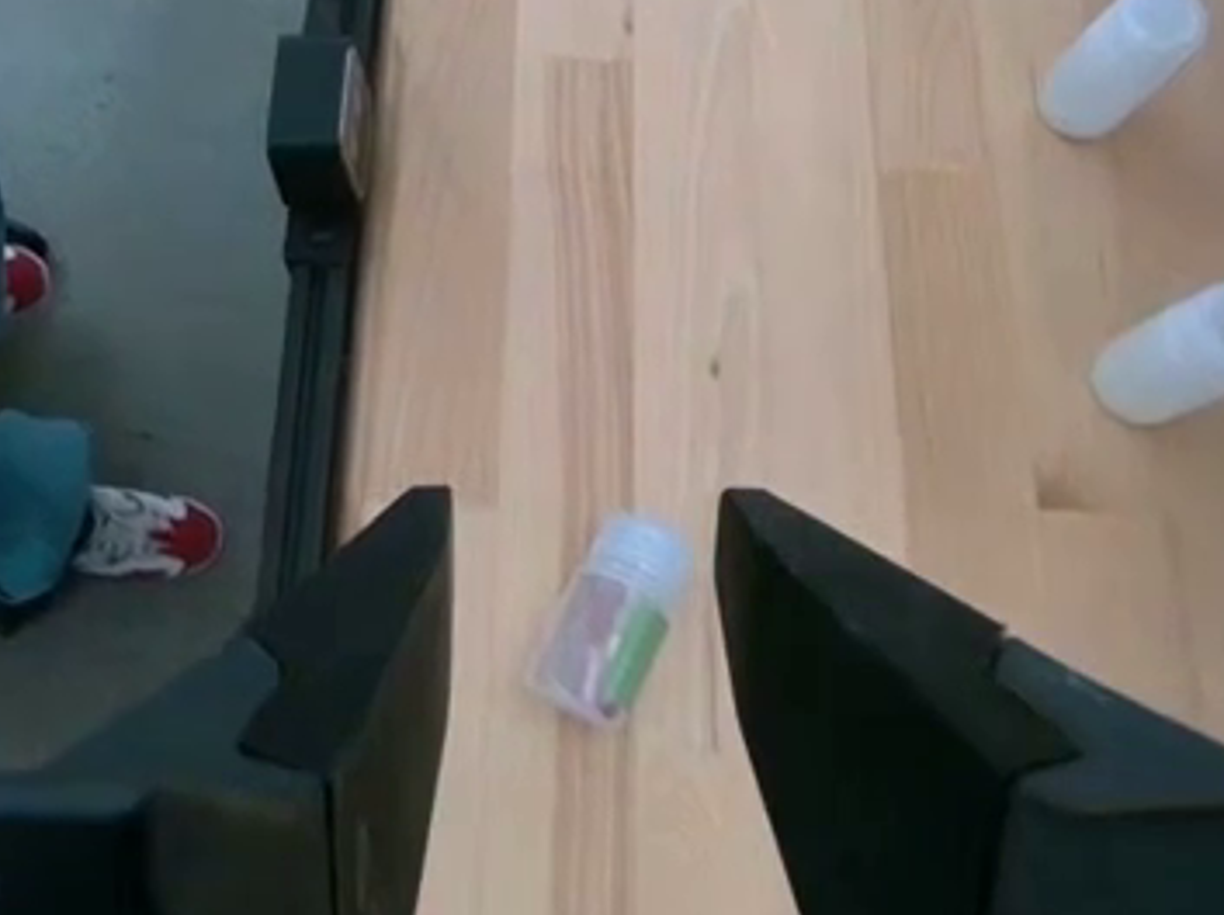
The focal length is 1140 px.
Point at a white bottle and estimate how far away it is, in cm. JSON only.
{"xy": [1142, 39], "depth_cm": 38.7}
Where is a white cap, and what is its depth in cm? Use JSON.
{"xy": [643, 552], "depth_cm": 35.0}
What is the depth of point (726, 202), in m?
0.426
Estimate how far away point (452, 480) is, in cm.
38.8
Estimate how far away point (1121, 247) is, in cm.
42.4
